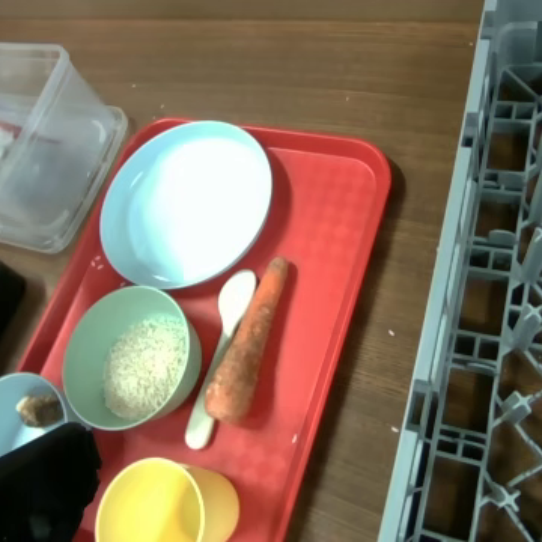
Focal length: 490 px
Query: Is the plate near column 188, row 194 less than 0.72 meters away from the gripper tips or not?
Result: yes
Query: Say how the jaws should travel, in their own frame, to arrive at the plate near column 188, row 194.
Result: left by 0.140 meters, down by 0.066 meters and forward by 0.412 meters
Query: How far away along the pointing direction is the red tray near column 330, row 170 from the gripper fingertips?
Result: 0.392 meters
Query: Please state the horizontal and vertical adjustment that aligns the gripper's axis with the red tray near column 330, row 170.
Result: right by 0.004 meters and down by 0.037 meters
